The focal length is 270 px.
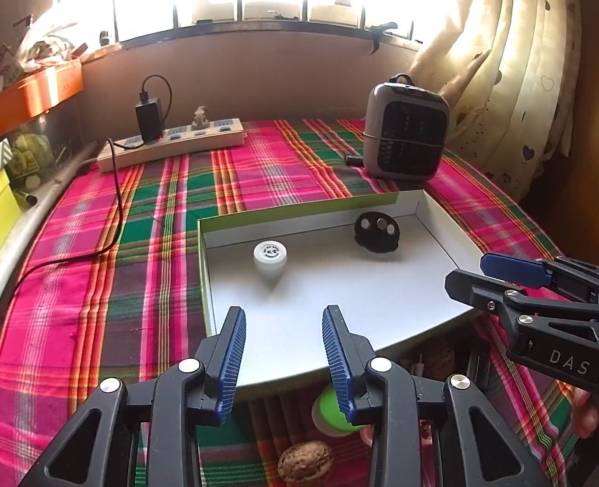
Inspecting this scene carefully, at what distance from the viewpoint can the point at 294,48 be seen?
470 mm

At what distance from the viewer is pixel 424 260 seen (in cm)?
24.7

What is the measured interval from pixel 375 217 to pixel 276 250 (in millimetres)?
101

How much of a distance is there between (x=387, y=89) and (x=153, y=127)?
35.1 centimetres

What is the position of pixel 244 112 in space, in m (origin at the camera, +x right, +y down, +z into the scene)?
(-0.119, -0.291, 0.540)

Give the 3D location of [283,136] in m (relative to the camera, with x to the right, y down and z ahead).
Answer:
(-0.026, -0.189, 0.450)

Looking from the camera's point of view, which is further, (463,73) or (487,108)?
(487,108)

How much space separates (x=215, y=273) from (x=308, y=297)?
0.080 m

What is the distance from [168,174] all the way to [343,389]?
36.2cm

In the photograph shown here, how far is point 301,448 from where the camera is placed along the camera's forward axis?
0.112 metres

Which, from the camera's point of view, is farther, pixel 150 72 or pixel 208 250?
pixel 150 72

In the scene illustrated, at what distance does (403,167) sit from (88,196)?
447mm

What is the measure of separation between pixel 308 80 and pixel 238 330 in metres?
0.581

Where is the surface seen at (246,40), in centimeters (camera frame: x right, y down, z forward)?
(-10.3, -42.5, 43.8)

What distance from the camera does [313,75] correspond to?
517mm

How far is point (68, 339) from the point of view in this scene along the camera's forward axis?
15.4 centimetres

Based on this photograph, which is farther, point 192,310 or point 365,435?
point 192,310

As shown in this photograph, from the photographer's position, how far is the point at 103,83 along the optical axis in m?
0.393

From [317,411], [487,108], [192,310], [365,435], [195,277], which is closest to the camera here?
[365,435]

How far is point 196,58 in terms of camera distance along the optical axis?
0.437 m

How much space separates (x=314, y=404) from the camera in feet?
0.490

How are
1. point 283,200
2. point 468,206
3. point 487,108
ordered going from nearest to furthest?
1. point 283,200
2. point 468,206
3. point 487,108

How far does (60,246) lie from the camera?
0.223 m
